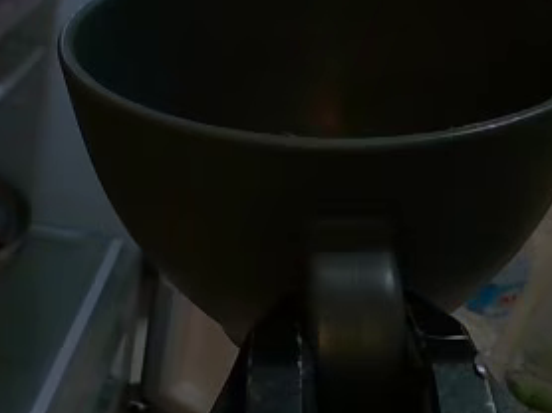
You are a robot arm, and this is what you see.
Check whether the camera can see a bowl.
yep
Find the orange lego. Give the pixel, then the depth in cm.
I can't answer that: there isn't an orange lego in the photo.
